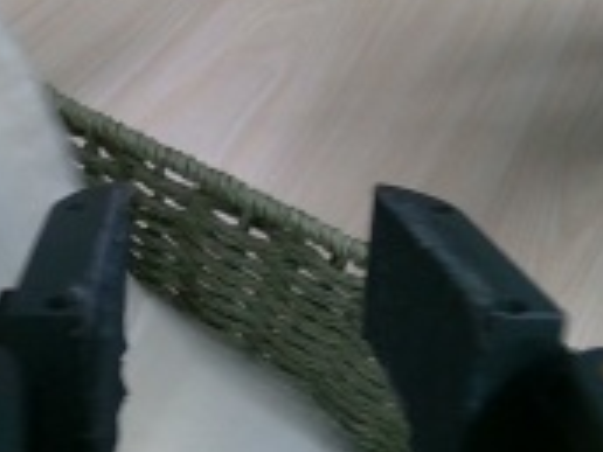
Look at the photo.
camera to pixel (341, 236) distance pls
Measure in cm. Digits only.
Answer:
21
Give me the range from the camera to pixel (243, 8). Measure in cm. Digits only.
Answer:
43
distance from pixel (1, 380) to pixel (496, 82)? Measure in cm. Digits only.
Answer:
39
